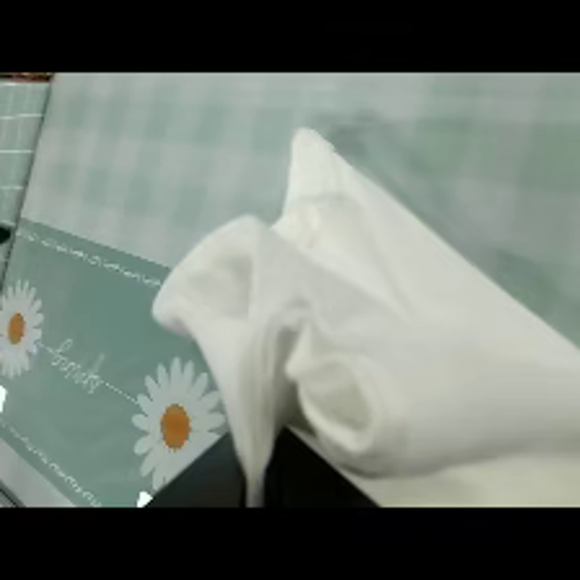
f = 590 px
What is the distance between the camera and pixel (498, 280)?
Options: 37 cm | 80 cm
37 cm

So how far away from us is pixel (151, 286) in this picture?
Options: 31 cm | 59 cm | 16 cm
59 cm

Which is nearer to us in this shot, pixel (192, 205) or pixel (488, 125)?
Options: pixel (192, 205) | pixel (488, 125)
pixel (488, 125)

